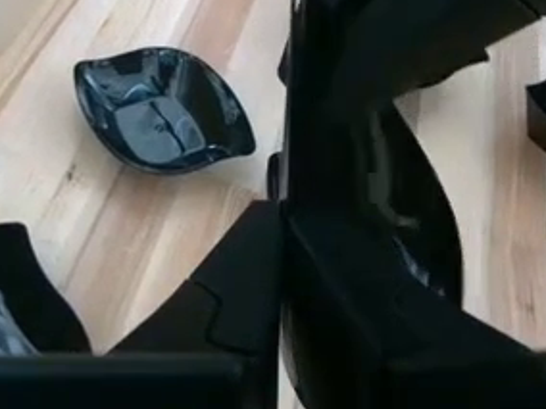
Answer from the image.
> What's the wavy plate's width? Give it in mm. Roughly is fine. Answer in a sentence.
I'd estimate 84 mm.
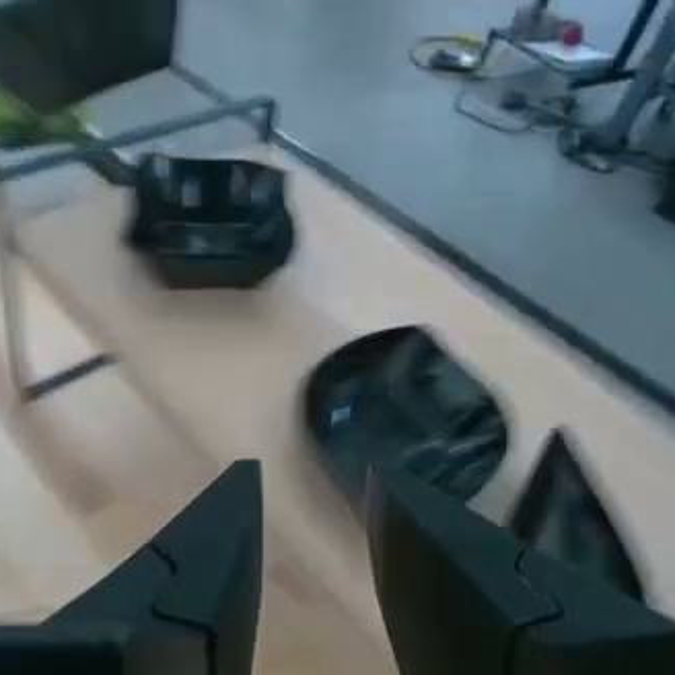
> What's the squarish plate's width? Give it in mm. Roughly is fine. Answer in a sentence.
I'd estimate 85 mm.
